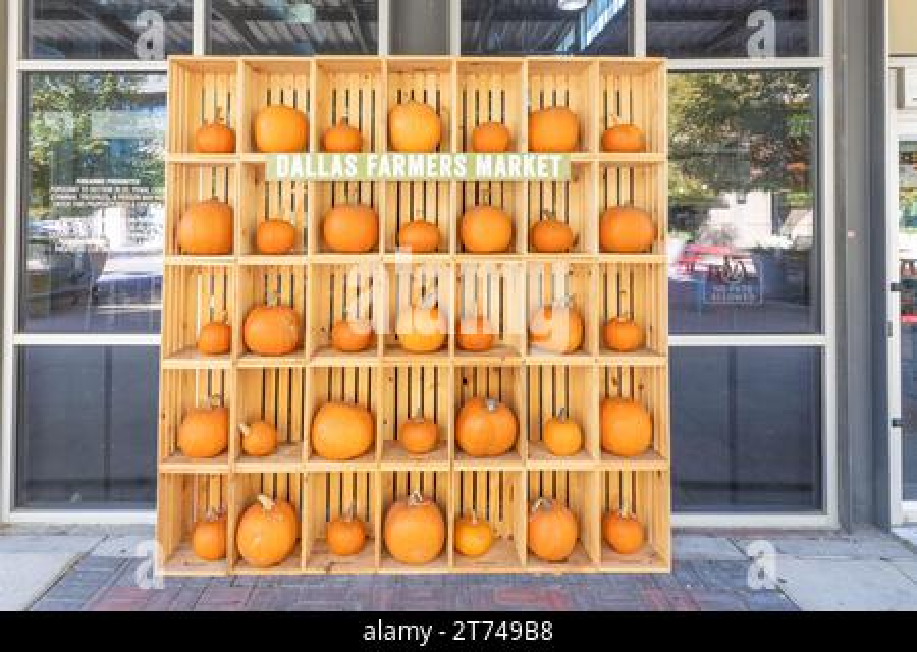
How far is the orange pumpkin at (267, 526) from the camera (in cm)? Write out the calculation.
Edges: (263, 494), (263, 568)
True size ~ 34.8 cm
Size in the image = 568 - 494 = 74 px
Focal length ~ 700 px
Distance from the camera = focal length * true size / size in the image = 700 * 34.8 / 74 = 329.2 cm
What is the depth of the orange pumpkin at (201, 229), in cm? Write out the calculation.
Edges: (212, 197), (212, 255)
True size ~ 27.5 cm
Size in the image = 255 - 197 = 58 px
Distance from the camera = focal length * true size / size in the image = 700 * 27.5 / 58 = 331.9 cm
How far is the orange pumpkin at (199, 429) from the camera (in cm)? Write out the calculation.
Edges: (209, 400), (209, 458)
True size ~ 27.8 cm
Size in the image = 458 - 400 = 58 px
Distance from the camera = focal length * true size / size in the image = 700 * 27.8 / 58 = 335.5 cm
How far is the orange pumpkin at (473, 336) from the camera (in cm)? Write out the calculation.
Edges: (456, 334), (495, 334)
True size ~ 18.9 cm
Size in the image = 495 - 456 = 39 px
Distance from the camera = focal length * true size / size in the image = 700 * 18.9 / 39 = 339.2 cm
